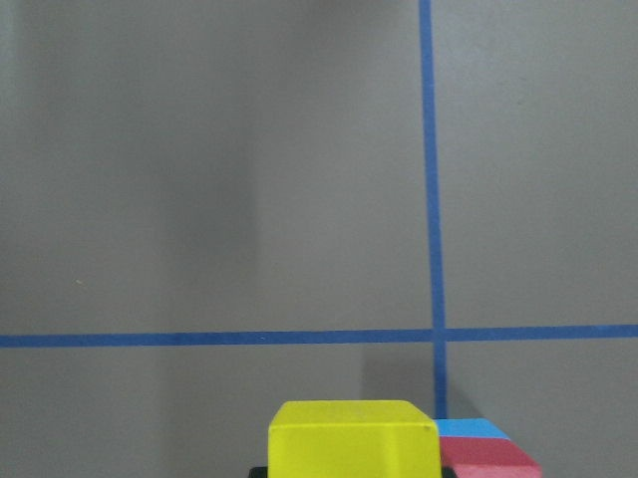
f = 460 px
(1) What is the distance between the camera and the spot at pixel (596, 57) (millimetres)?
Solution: 380
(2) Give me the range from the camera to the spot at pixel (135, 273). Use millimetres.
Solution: 372
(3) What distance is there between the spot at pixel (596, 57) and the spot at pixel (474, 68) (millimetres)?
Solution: 102
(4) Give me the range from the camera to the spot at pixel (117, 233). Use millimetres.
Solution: 376
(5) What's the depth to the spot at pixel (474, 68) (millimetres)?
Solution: 382
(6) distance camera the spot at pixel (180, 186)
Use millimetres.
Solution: 378
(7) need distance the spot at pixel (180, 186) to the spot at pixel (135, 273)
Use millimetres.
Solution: 79
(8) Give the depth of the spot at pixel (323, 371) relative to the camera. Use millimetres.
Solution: 361
